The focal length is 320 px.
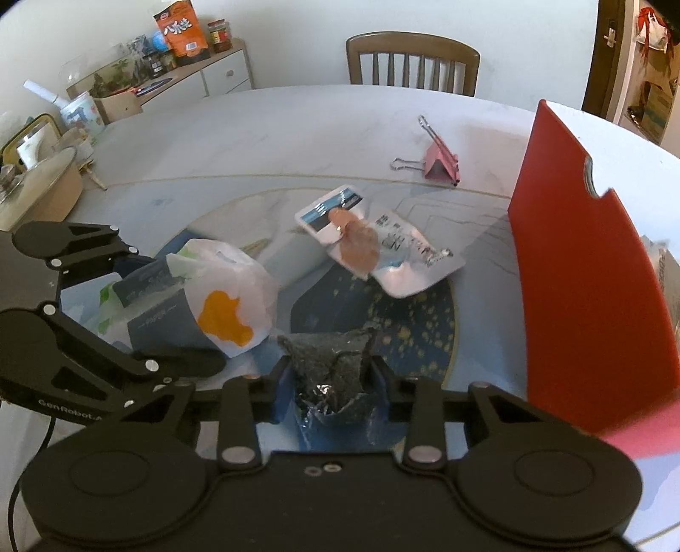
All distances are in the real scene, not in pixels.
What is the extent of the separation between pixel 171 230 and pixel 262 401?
0.24m

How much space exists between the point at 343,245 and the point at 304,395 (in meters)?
0.12

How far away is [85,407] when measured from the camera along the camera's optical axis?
3.63 inches

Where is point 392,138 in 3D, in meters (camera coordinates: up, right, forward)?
(0.174, 0.068, 0.329)

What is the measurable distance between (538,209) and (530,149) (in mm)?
51

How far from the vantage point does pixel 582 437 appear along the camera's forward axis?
5.1 centimetres

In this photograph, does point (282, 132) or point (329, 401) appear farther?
point (282, 132)

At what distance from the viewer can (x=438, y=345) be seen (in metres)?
0.18

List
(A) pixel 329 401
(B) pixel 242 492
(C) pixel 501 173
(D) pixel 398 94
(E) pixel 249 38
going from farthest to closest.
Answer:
(E) pixel 249 38 > (D) pixel 398 94 > (C) pixel 501 173 > (A) pixel 329 401 > (B) pixel 242 492

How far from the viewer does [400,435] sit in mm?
148

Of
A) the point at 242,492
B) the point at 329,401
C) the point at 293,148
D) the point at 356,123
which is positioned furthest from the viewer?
the point at 356,123

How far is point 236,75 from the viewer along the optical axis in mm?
935

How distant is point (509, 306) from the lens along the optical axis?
0.19m

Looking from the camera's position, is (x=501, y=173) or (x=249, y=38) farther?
(x=249, y=38)

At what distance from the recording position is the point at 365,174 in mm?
288

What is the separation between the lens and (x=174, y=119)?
0.48m

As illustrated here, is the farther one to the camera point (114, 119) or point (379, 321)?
point (114, 119)

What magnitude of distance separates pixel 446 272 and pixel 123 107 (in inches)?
33.35

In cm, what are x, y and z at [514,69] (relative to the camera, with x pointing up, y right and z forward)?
(76.8, 62.9, 76.6)

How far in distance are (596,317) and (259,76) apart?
133.8cm

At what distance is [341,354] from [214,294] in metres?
0.08

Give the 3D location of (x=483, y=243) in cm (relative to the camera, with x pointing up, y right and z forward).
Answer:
(3.5, 11.5, 22.2)

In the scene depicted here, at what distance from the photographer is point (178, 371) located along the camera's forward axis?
150mm
